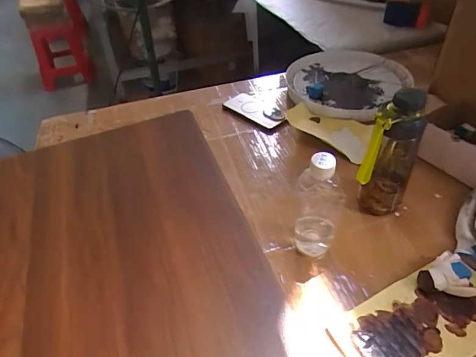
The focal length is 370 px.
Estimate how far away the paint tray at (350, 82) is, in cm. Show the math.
Endpoints: (287, 67), (414, 86)
Real size ≈ 32.6 cm
Apparent size = √((414 − 287)² + (86 − 67)²) = 128 px
Distance from the camera = focal length × real size / apparent size = 370 × 32.6 / 128 = 94.2 cm
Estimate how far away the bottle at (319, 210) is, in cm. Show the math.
Endpoints: (322, 151), (317, 257)
Real size ≈ 15.6 cm
Apparent size = √((322 − 317)² + (257 − 151)²) = 106 px
Distance from the camera = focal length × real size / apparent size = 370 × 15.6 / 106 = 54.5 cm
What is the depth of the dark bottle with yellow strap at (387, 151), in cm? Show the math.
Endpoints: (412, 88), (370, 214)
Real size ≈ 20.8 cm
Apparent size = √((412 − 370)² + (214 − 88)²) = 133 px
Distance from the camera = focal length × real size / apparent size = 370 × 20.8 / 133 = 57.9 cm
